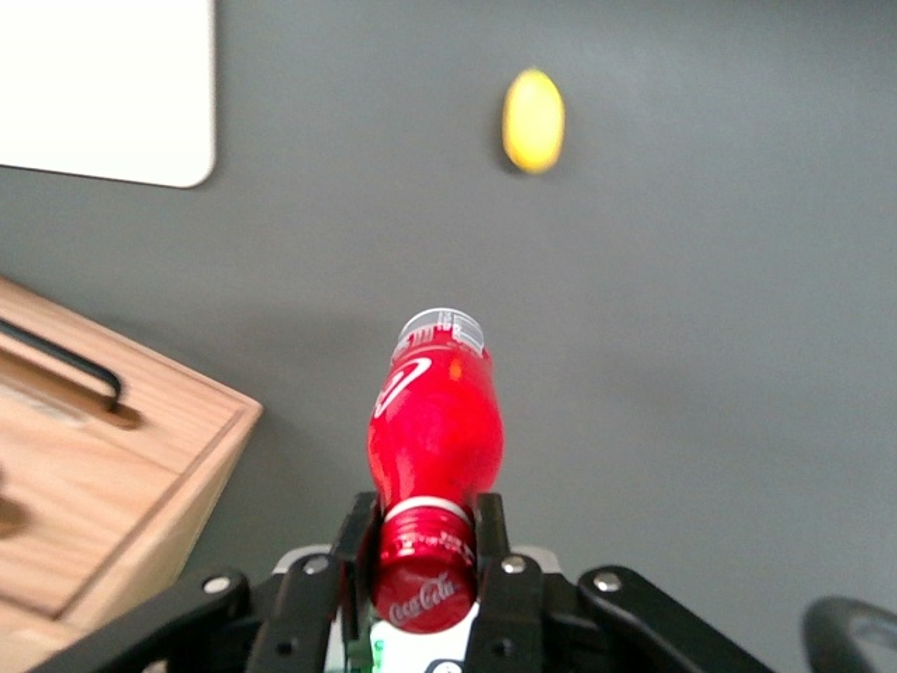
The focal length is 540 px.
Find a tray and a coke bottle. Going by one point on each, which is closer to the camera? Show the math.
Tray: pixel (107, 87), depth ~ 49.2 cm
Coke bottle: pixel (433, 429), depth ~ 16.6 cm
Depths: 16.6 < 49.2
Answer: coke bottle
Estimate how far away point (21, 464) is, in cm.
37.5
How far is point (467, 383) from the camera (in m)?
0.186
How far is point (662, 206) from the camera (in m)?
0.546
